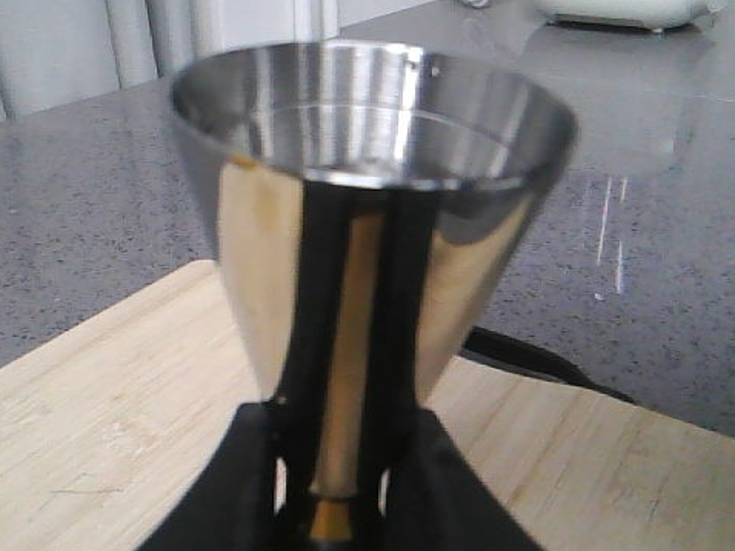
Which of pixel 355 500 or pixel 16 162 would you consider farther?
pixel 16 162

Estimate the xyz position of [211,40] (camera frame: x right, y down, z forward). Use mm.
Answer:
(-156, -234, 744)

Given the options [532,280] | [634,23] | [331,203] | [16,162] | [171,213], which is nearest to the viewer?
[331,203]

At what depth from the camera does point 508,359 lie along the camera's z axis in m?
0.295

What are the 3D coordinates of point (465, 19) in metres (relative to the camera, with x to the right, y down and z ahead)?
(0.120, -0.315, 0.929)

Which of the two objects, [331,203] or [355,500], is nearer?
[331,203]

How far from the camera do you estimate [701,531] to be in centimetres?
20.7

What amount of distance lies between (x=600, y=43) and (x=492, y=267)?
0.800m

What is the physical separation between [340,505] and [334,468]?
12 millimetres

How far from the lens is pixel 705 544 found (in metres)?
0.203

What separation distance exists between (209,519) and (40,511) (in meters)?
0.154

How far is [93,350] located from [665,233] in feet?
0.963

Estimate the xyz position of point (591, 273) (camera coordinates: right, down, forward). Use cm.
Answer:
(10.7, -0.1, 36.9)

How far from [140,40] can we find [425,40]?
31.2 cm

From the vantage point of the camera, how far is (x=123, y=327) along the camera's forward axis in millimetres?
289

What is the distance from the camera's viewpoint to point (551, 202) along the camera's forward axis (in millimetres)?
444

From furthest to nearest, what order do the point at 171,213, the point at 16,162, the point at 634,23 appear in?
the point at 634,23 > the point at 16,162 > the point at 171,213

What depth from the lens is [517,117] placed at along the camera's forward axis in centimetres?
9.7

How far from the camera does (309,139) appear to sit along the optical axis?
0.345 ft

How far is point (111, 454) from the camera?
0.228 meters

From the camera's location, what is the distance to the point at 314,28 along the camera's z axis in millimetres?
838

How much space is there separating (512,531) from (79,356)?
8.96 inches

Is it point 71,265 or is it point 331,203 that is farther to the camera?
point 71,265
